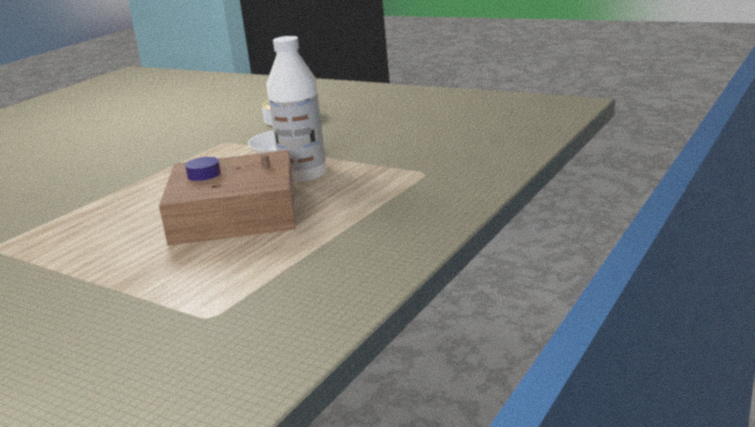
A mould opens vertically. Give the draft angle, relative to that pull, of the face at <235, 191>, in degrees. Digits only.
89
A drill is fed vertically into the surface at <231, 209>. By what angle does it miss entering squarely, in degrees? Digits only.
90
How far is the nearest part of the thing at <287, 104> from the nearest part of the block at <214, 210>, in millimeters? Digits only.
16
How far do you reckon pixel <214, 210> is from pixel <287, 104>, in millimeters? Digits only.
189
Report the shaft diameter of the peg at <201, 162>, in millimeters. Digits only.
40
